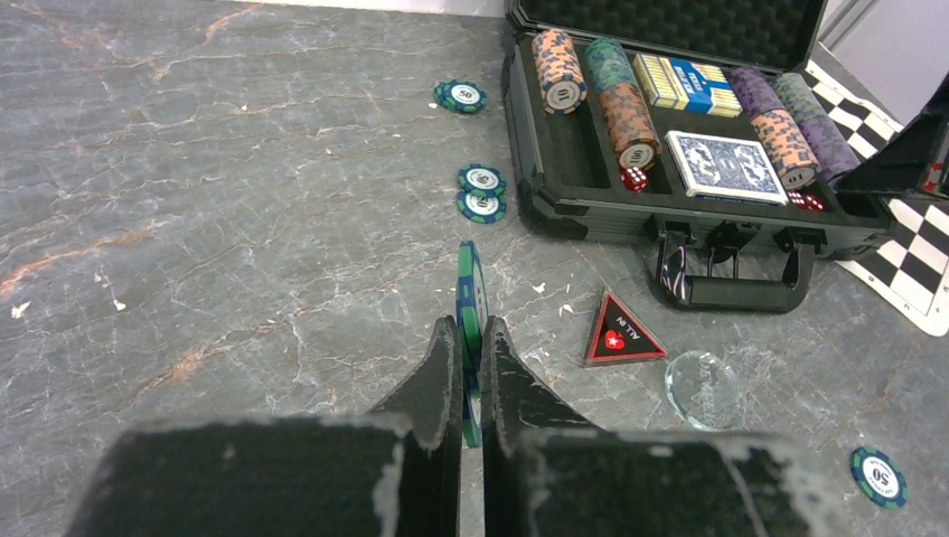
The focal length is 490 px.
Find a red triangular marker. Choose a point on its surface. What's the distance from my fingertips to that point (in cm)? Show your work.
Where the fingertips would meet: at (475, 330), depth ~ 14.9 cm
Red triangular marker: at (623, 344), depth ~ 34.0 cm
Forward = object depth - fingertip depth = 34.0 - 14.9 = 19.1 cm
Right of the fingertips ~ 10.1 cm
Down from the fingertips ~ 3.4 cm
Straight-line distance = sqrt(forward**2 + right**2 + down**2) = sqrt(19.1**2 + 10.1**2 + 3.4**2) = 21.9 cm
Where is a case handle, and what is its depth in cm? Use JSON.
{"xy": [693, 291], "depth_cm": 36.2}
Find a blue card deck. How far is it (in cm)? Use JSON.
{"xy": [726, 170], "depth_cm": 38.8}
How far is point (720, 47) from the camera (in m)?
0.50
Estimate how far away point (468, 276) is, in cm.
13.5
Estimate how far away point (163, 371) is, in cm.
26.9
